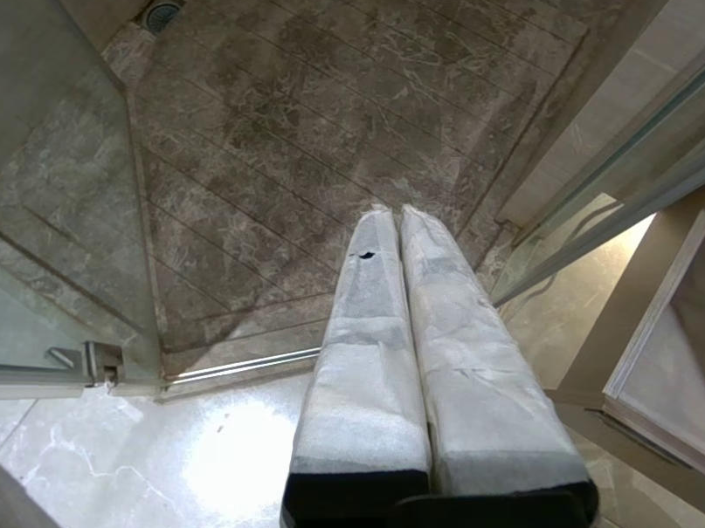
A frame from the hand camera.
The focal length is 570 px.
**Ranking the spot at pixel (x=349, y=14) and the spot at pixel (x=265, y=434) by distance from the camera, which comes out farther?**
The spot at pixel (x=349, y=14) lies farther out.

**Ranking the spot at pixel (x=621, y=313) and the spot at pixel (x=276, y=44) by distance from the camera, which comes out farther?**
The spot at pixel (x=276, y=44) lies farther out.

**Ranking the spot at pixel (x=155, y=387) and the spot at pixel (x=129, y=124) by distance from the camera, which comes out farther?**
The spot at pixel (x=129, y=124) lies farther out.

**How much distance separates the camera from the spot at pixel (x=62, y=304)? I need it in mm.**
Estimated at 902 mm.

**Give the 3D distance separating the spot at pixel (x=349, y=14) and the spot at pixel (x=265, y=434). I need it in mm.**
Best guess: 769 mm.

